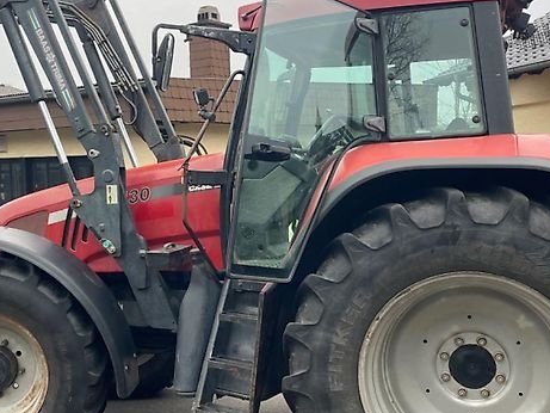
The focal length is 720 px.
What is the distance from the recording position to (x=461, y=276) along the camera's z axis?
3024 mm

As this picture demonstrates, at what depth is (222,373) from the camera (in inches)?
137

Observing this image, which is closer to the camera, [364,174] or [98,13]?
[364,174]

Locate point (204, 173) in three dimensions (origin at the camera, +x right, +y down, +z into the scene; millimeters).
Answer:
(-369, -171, 3729)

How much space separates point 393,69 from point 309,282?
3.70ft

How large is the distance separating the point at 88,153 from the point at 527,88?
8.01 m

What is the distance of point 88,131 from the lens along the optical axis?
4.00 meters

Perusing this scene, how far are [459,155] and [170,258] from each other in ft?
5.67

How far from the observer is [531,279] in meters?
2.93

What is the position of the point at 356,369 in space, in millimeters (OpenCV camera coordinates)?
(345, 695, 3055)

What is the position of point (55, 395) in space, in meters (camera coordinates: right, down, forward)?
(-1.16, 1.00, 3.69)

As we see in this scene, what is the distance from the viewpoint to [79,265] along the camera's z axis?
3.92 metres

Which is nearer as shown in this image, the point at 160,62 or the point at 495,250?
the point at 495,250

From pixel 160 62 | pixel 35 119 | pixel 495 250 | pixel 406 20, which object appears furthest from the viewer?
pixel 35 119

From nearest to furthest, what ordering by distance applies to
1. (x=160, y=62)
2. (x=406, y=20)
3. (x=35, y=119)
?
1. (x=406, y=20)
2. (x=160, y=62)
3. (x=35, y=119)

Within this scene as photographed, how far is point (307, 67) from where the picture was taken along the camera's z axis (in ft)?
11.5

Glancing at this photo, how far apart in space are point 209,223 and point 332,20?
51.8 inches

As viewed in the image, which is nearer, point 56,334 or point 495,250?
point 495,250

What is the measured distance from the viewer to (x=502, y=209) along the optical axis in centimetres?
297

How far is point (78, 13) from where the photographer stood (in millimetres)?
4763

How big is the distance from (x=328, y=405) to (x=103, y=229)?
5.58ft

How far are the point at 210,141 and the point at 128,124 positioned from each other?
77.1 inches

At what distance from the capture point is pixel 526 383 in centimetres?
316
